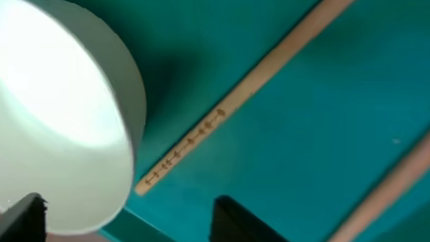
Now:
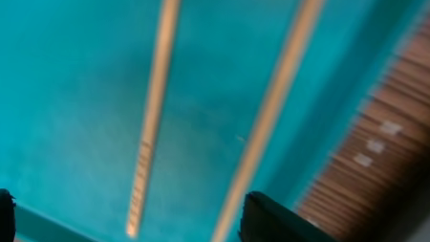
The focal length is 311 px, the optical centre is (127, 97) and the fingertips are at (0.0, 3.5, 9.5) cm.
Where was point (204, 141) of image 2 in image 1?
[329, 131]
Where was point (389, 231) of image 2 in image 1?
out of view
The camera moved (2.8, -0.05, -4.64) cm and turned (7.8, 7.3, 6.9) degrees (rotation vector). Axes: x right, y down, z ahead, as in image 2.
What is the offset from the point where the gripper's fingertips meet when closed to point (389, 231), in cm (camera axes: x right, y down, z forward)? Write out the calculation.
Match in image 1: out of view, so can't triangulate
Depth ≈ 16.5 cm
Right of the camera ≈ 14.1 cm
Down from the camera ≈ 7.2 cm
Offset = (right, down, depth) − fingertips = (14.1, 7.2, 16.5) − (0.0, 3.5, 9.5) = (14.1, 3.7, 7.0) cm
Between the fingers? no
